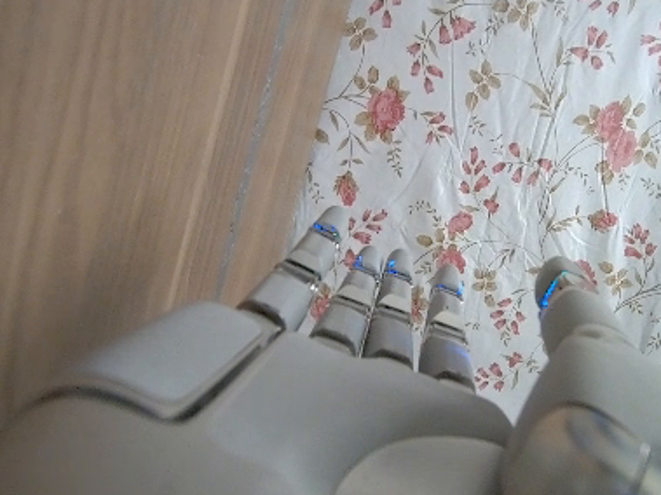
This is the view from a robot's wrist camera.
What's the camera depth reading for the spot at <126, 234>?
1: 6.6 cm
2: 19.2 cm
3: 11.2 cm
2
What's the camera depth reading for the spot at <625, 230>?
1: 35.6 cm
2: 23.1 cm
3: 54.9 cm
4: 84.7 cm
3
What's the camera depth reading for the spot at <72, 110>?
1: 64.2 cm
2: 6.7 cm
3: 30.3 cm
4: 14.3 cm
4
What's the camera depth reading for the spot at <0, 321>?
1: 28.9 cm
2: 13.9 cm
2
